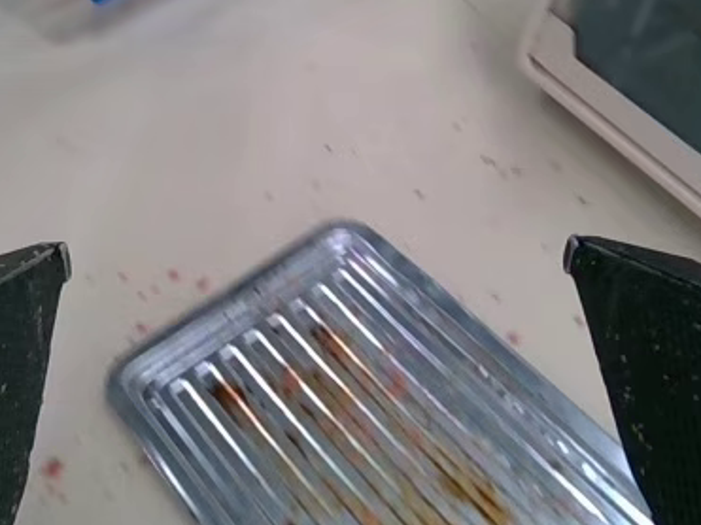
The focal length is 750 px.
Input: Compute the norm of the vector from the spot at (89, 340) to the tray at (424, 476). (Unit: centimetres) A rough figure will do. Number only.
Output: 15
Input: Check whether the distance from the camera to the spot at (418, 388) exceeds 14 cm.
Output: Yes.
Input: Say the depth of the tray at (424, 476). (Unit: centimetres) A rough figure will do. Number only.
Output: 29
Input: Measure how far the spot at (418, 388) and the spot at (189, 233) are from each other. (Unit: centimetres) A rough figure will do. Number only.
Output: 13
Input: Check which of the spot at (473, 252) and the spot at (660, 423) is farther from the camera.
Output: spot at (473, 252)
